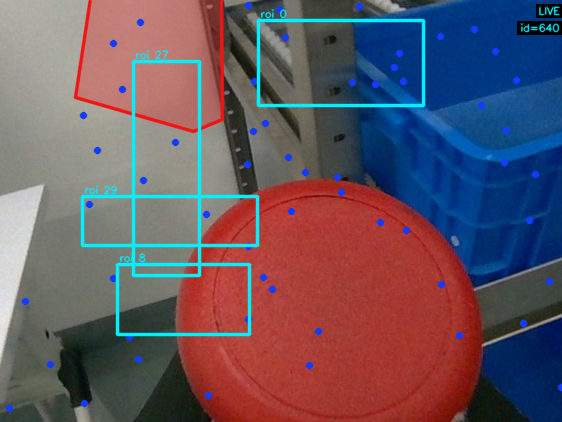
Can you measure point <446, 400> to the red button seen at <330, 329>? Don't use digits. Fifteen millimetres
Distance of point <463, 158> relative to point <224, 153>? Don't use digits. Nine hundred sixty-nine millimetres
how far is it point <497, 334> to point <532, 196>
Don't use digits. One hundred sixty millimetres
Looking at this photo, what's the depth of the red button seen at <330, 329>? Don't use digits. Sixty-three millimetres
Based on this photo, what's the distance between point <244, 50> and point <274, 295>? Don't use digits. Nine hundred forty-two millimetres
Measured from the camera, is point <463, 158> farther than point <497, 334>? No
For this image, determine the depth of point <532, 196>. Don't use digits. Four hundred sixteen millimetres
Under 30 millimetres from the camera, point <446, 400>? No
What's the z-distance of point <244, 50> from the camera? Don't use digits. Nine hundred fifty millimetres
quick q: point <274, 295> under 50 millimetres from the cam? No
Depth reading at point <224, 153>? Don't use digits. One thousand three hundred forty-four millimetres
